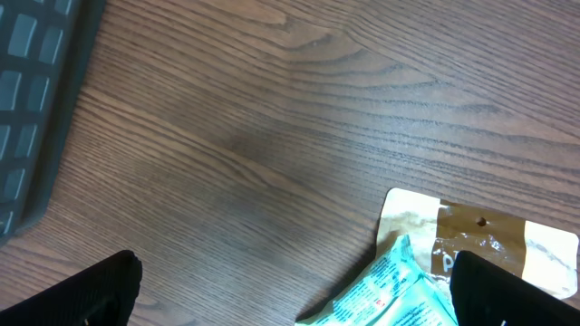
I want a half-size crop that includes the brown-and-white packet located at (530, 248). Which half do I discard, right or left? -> left
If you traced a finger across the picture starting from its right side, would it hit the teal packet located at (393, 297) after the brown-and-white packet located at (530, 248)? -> yes
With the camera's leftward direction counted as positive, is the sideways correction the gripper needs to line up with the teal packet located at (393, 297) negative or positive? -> negative
